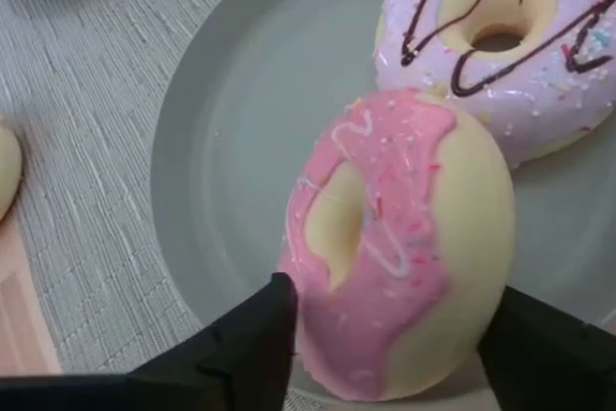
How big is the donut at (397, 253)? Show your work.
True size ≈ 7.0 cm
Edges: (374, 400), (420, 91)
Size in the image = sqrt((420 - 374)^2 + (400 - 91)^2) = 312 px
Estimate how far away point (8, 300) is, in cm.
21.7
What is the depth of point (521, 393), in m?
0.080
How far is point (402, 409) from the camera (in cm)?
13.3
